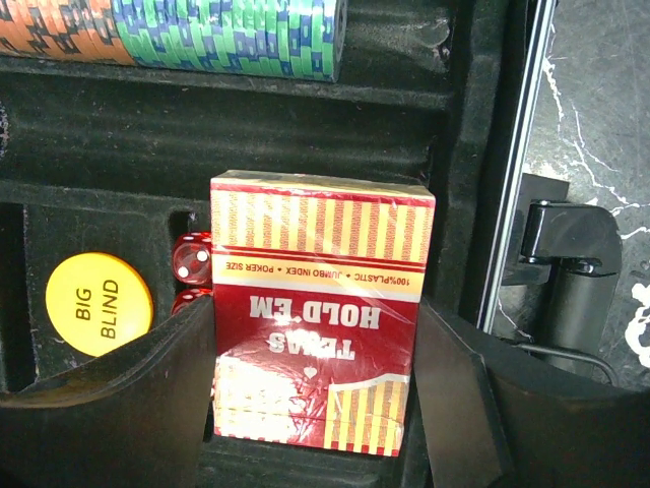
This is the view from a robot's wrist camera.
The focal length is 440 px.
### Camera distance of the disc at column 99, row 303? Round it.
about 19 centimetres

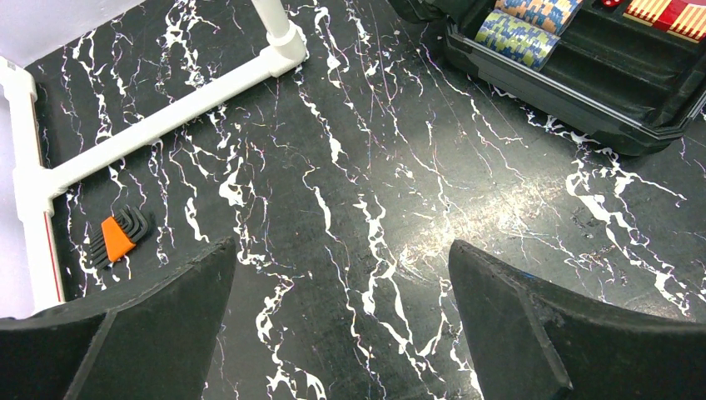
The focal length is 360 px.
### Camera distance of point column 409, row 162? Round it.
about 36 centimetres

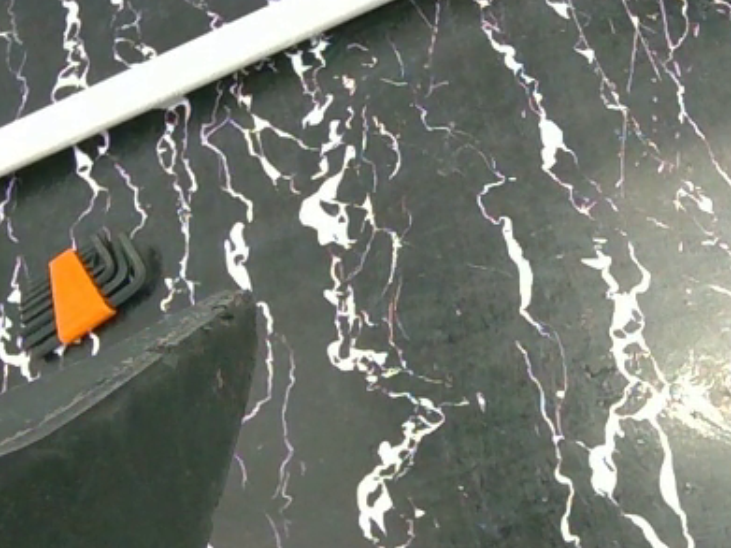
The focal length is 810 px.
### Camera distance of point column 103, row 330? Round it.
about 47 centimetres

